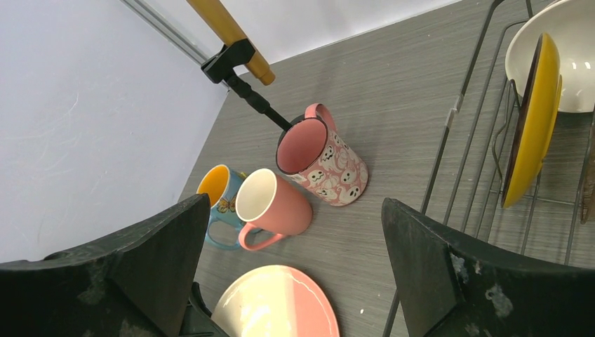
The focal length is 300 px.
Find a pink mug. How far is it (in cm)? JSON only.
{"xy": [318, 161], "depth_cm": 37.1}
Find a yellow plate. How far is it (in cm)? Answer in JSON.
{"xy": [538, 112], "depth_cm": 20.5}
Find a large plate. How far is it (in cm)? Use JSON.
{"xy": [273, 305], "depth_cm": 44.5}
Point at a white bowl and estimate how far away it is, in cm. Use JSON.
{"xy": [565, 20], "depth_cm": 27.2}
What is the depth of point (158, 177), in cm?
82.2
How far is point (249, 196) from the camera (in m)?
0.47
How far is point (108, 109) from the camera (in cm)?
73.5
